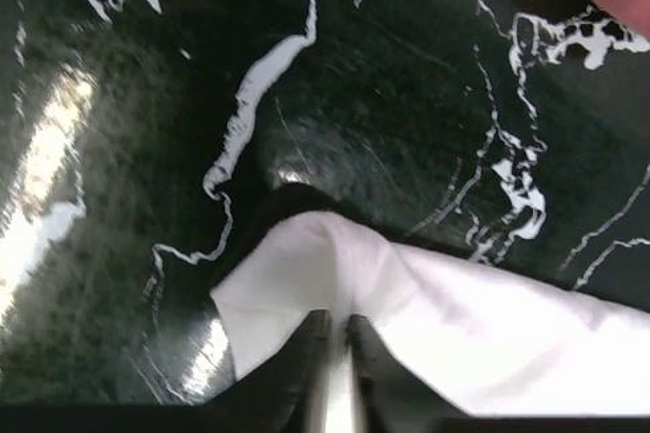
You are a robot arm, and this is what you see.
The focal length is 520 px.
Prompt: Ignoring left-right and up-down, how far ahead of the fingers along the gripper's axis is the white cloth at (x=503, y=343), in cm?
Response: 1.3cm.

Prompt: How far should you strafe to line up with the white cloth?
(A) left by 5.7cm
(B) right by 5.7cm
Response: (B) right by 5.7cm

